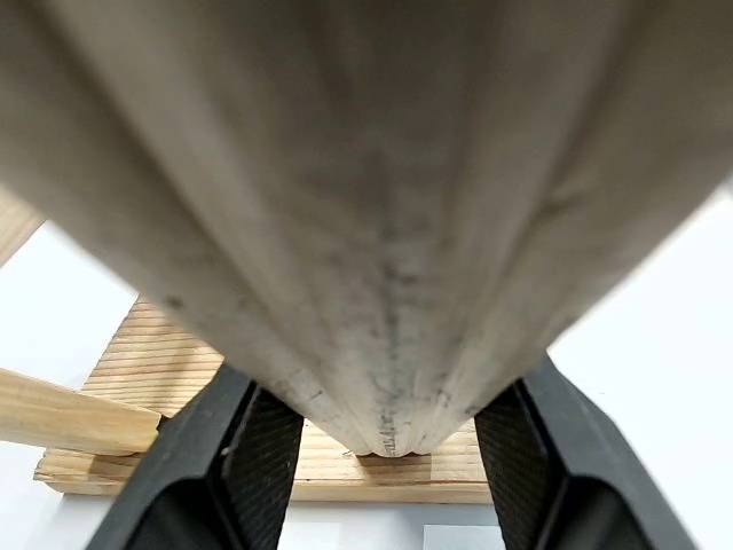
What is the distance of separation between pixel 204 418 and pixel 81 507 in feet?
0.622

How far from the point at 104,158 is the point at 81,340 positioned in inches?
11.87

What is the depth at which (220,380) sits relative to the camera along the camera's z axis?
67 millimetres

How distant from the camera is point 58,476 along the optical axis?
0.165 m

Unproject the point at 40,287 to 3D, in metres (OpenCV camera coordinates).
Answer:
(-0.297, -0.009, 0.306)

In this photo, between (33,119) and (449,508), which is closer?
(33,119)

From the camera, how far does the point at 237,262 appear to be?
42 mm

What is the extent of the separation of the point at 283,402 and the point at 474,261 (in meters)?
0.051

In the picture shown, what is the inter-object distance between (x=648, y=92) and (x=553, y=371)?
50 millimetres

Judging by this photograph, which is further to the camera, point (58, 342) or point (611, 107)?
point (58, 342)

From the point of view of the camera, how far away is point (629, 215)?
0.038m

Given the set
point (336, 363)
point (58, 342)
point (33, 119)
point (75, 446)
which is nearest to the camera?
point (33, 119)

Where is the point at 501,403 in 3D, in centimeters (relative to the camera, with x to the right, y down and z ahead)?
(2.5, 2.2, 7.0)

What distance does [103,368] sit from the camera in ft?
0.663

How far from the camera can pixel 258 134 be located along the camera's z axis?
1.23 inches

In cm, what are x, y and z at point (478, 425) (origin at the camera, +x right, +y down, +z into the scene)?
(2.5, 3.1, 8.4)

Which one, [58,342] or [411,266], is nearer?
[411,266]

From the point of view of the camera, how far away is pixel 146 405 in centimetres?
18.1

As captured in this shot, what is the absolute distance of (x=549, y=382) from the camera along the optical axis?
0.065 metres

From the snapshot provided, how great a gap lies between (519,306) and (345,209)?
0.028 metres

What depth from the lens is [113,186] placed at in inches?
1.35

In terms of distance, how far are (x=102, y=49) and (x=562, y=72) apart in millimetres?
37

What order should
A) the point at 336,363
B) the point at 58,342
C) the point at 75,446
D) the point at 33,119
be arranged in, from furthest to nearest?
the point at 58,342 > the point at 75,446 > the point at 336,363 > the point at 33,119
